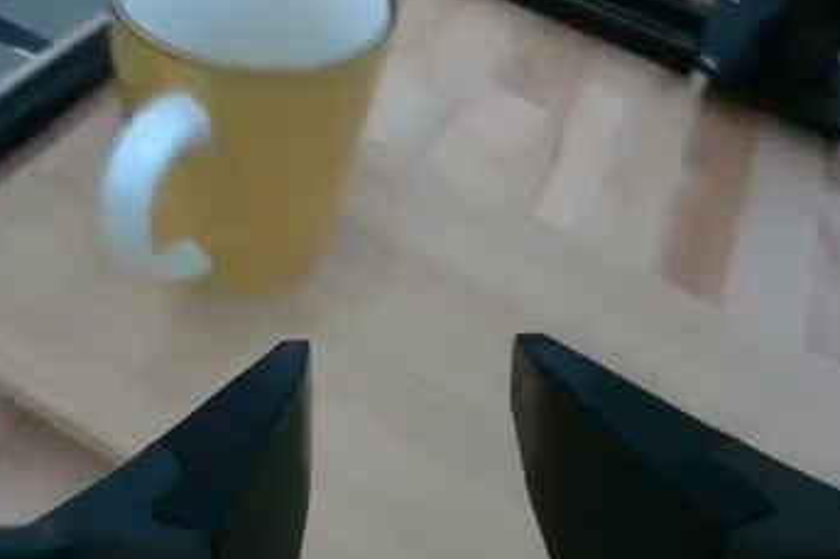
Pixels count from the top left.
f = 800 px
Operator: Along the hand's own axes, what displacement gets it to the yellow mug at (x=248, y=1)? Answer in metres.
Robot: left 0.04 metres, up 0.04 metres, forward 0.18 metres
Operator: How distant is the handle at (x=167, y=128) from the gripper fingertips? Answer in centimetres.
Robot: approximately 14 centimetres
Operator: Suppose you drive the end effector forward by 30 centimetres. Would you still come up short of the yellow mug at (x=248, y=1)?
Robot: nope
